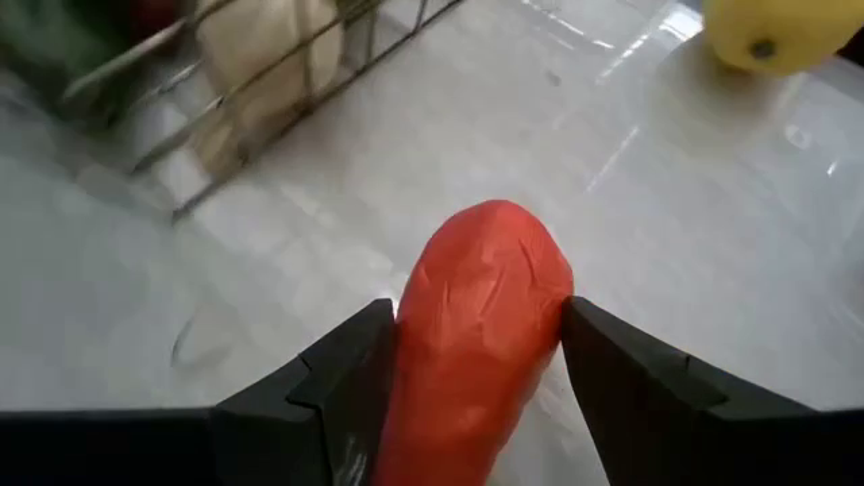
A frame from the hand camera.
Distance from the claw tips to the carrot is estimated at 0.4 inches.
